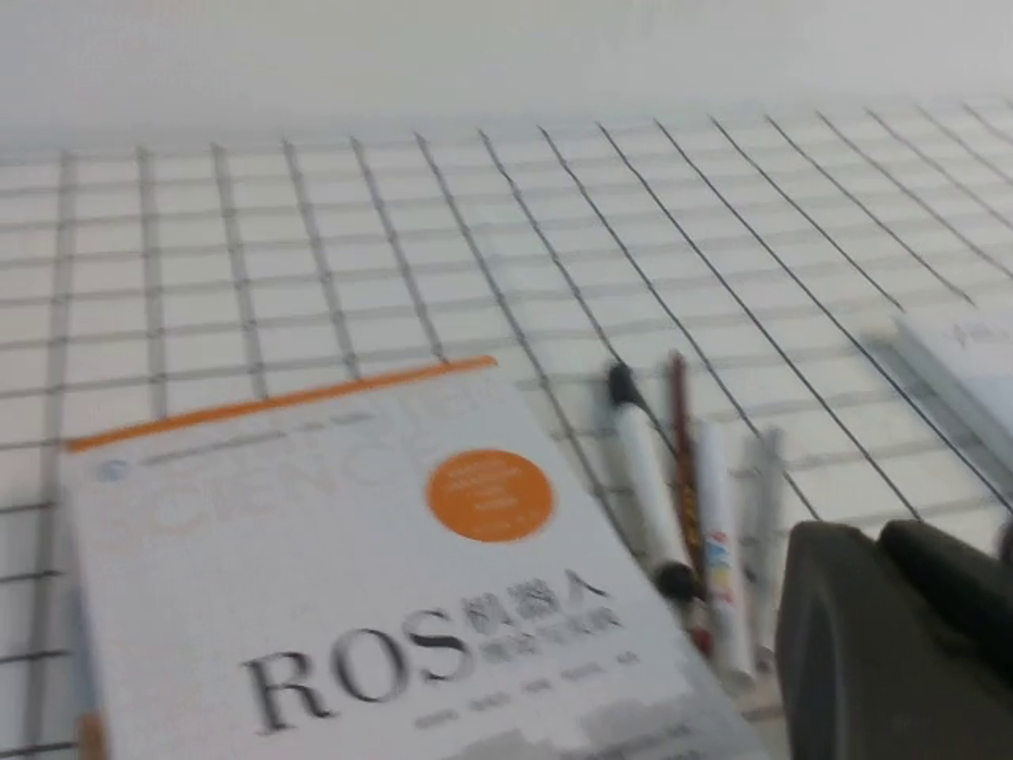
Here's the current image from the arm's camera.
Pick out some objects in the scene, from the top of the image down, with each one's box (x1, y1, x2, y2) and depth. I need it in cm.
1. white book: [897, 310, 1013, 470]; 51.7 cm
2. brown pen: [671, 353, 712, 657]; 43.2 cm
3. white book: [68, 359, 766, 760]; 34.6 cm
4. white pen: [608, 363, 700, 603]; 39.5 cm
5. white pen: [695, 421, 755, 686]; 36.8 cm
6. white pen: [752, 428, 783, 670]; 46.6 cm

